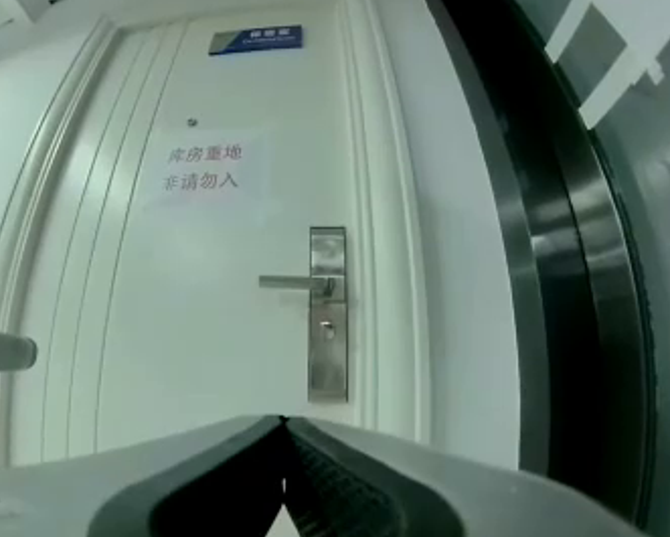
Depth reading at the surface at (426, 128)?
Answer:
655 mm
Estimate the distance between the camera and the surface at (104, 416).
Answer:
473 mm
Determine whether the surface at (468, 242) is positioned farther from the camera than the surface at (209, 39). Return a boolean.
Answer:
false
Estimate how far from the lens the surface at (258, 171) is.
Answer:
638 mm
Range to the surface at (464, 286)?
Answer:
560 mm
